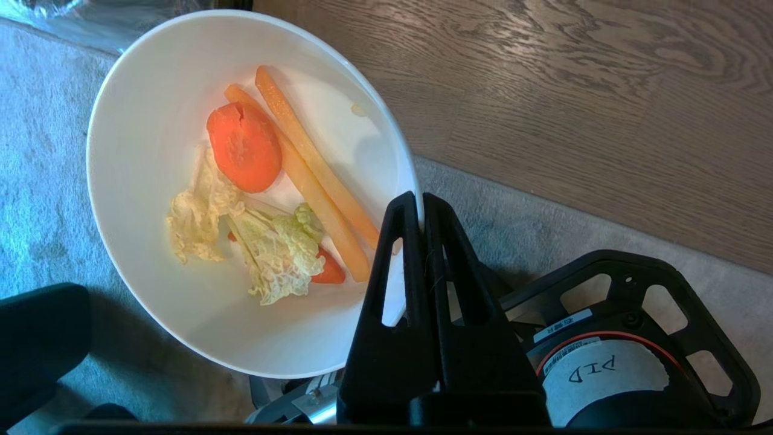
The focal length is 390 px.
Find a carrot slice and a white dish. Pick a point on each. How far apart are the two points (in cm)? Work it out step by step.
Carrot slice: pixel (243, 136), depth ~ 15.0 cm
White dish: pixel (285, 339), depth ~ 15.2 cm
Offset in the image plane ~ 8.0 cm
Depth offset = 15.2 - 15.0 = 0.2 cm
Distance = sqrt(offset in the image plane**2 + depth offset**2) = sqrt(8.0**2 + 0.2**2) = 8.0 cm
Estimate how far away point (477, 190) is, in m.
0.758
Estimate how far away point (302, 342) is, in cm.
15.0
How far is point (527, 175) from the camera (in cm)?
73.4
